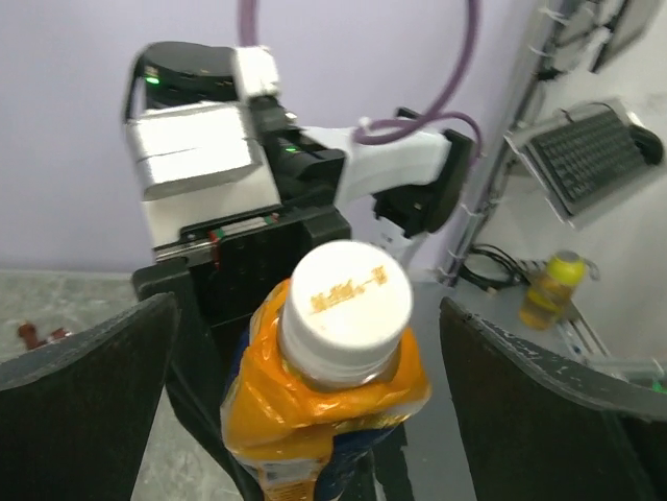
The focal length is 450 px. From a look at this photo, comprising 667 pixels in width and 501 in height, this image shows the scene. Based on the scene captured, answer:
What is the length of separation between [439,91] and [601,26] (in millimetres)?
264

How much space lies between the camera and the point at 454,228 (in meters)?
0.946

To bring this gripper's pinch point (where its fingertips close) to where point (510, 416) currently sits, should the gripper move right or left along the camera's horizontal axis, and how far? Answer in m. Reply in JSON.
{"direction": "right", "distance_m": 0.045}

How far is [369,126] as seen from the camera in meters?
0.425

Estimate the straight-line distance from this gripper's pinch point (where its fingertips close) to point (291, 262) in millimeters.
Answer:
71

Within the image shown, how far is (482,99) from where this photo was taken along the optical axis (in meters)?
0.788

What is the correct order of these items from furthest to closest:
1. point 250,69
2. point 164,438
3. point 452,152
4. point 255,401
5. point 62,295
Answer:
point 62,295, point 164,438, point 452,152, point 250,69, point 255,401

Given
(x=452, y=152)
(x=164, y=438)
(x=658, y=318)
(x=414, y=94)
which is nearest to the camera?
(x=452, y=152)

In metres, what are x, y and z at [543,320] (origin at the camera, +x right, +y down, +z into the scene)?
(0.434, 0.146, 0.933)

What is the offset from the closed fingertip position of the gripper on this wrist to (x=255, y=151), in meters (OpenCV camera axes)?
(-0.020, -0.054, 0.014)

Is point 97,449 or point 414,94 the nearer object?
point 97,449

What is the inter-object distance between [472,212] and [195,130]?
0.804m

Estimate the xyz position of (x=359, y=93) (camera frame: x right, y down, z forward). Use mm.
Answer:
(43, -263, 756)

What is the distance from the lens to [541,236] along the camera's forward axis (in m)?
1.238

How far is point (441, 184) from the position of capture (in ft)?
1.577

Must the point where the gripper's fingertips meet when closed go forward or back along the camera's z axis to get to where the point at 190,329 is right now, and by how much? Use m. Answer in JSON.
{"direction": "forward", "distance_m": 0.038}

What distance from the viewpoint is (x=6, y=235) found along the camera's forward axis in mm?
844

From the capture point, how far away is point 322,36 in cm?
68.8

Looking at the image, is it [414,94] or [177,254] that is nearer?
[177,254]

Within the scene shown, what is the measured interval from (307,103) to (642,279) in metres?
1.279

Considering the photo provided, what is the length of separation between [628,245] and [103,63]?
1412 millimetres

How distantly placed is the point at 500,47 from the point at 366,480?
701 millimetres

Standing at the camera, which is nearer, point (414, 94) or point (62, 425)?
point (62, 425)

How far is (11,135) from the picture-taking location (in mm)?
723

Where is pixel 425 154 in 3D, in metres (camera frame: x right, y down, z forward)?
(0.091, -0.095, 0.449)

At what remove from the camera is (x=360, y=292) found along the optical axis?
0.105m

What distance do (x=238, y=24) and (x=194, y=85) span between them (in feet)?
1.675
